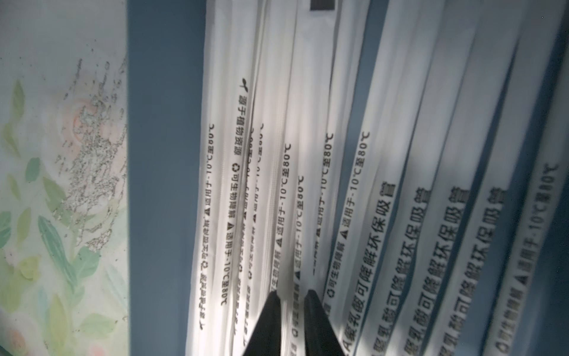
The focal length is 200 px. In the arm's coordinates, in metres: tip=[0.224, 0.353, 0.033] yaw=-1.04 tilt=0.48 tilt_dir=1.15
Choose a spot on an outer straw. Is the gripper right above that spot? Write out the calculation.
Outer straw: at (498, 30)
Spot straight below the gripper: (287, 294)
Error right in the image ~ 0.077 m
Error up in the image ~ 0.105 m
Image right, in the arm's axes = (cos(yaw), sin(yaw)) = (cos(-1.04), sin(-1.04)) = (0.506, -0.862)
Image up, in the arm's axes = (-sin(yaw), cos(yaw)) = (0.862, 0.506)
Move = error right * image right + error up * image up = 0.077 * (0.506, -0.862) + 0.105 * (0.862, 0.506) = (0.129, -0.013) m
Goal = tip + move = (0.224, 0.353) + (0.129, -0.013) = (0.353, 0.340) m
Length of the move = sqrt(0.129**2 + (-0.013)**2) = 0.130 m
Lined up (within 0.02 m)? 0.130 >= 0.02, so no
